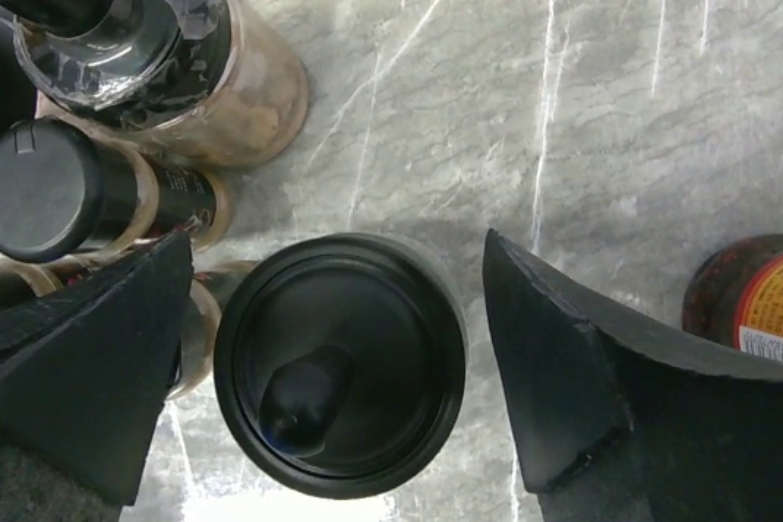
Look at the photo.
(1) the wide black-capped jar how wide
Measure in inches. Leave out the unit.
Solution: 2.4
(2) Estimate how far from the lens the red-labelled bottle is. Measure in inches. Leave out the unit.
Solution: 7.0
